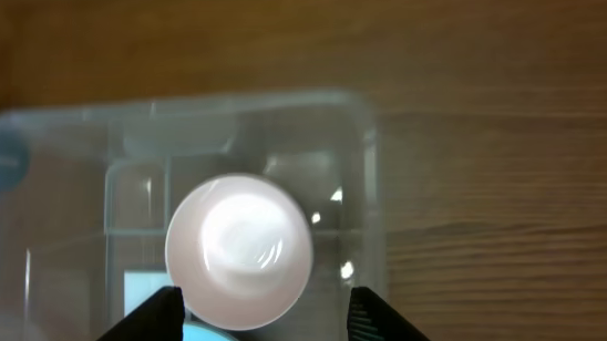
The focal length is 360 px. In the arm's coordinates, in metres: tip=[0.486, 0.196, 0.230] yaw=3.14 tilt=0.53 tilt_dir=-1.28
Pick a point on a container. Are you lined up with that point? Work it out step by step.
Container: at (91, 168)
Where the gripper would land: (301, 239)
Error right in the picture ≈ -0.209 m
Error up in the picture ≈ 0.062 m
Picture right, in the arm's axes = (cos(yaw), sin(yaw)) = (cos(3.14), sin(3.14)) = (-1.000, 0.002)
Picture up, in the arm's axes = (-sin(yaw), cos(yaw)) = (-0.002, -1.000)
Move = error right × picture right + error up × picture up = -0.209 × (-1.000, 0.002) + 0.062 × (-0.002, -1.000) = (0.209, -0.062) m
New position = tip + move = (0.486, 0.196) + (0.209, -0.062) = (0.695, 0.134) m
Distance to move = √(0.209² + (-0.062)²) = 0.218 m
Lined up (within 0.02 m)? 0.218 ≥ 0.02, so no
